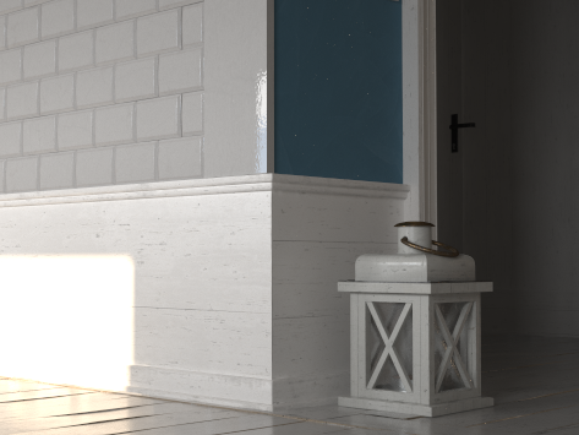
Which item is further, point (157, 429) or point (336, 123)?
point (336, 123)

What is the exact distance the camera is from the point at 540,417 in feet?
8.73

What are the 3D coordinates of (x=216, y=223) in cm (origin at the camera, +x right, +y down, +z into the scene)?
(-20, 2, 288)

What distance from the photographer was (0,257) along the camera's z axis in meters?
3.57

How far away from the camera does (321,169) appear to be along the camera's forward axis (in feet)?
9.49

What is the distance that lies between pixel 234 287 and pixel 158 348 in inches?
13.8

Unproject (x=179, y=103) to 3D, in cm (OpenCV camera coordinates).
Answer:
(-30, -31, 296)

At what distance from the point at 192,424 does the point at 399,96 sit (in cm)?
120

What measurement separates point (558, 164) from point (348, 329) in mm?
2909

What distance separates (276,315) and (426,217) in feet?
2.19

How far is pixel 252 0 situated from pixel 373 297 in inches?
32.2

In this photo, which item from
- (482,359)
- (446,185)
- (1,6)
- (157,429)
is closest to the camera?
(157,429)

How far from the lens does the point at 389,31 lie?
3135 millimetres

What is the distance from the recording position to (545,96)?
561 centimetres

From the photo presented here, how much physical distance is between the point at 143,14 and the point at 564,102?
3.05 metres

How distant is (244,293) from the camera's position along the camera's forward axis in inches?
110

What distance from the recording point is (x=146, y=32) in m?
3.05

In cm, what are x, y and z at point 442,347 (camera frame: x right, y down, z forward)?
(38, 33, 275)

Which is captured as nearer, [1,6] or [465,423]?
[465,423]

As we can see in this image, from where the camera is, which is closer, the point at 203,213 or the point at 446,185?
the point at 203,213

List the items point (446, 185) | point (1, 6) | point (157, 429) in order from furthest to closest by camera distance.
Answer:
1. point (446, 185)
2. point (1, 6)
3. point (157, 429)

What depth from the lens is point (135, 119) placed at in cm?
308

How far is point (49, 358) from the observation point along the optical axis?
3.34 metres
